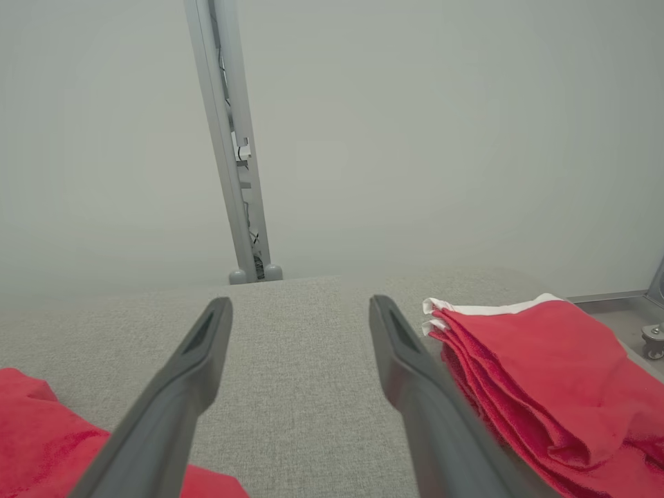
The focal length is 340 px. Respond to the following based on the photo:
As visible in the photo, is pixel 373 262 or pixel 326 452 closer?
pixel 326 452

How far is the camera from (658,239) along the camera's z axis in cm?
84.1

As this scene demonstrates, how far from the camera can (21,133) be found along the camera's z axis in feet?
1.800

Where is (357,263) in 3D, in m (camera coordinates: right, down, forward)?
(0.053, 0.033, 0.765)

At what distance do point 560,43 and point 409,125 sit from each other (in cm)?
28.2

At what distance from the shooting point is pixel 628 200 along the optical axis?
78.7cm

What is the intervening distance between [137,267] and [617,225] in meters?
1.051

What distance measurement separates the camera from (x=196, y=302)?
0.388 metres

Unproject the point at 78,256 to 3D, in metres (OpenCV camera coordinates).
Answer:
(-0.523, 0.014, 0.651)

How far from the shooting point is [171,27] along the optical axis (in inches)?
21.06

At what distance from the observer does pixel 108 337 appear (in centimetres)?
32.1

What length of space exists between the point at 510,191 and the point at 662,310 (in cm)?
53.1

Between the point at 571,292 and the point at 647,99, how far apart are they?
42.8cm

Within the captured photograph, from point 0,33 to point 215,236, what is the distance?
0.467 meters

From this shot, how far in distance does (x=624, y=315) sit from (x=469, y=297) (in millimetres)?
804

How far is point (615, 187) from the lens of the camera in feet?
2.521

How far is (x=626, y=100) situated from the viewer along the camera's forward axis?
2.273 ft

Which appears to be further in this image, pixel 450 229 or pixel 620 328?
pixel 620 328

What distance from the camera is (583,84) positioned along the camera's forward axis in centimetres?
67.0

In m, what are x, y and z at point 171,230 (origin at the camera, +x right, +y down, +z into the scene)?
(-0.324, -0.038, 0.665)

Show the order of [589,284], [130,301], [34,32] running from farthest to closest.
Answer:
[589,284] > [34,32] > [130,301]

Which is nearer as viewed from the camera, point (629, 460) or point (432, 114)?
point (629, 460)

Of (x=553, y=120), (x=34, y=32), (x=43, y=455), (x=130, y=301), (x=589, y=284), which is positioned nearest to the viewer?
(x=43, y=455)
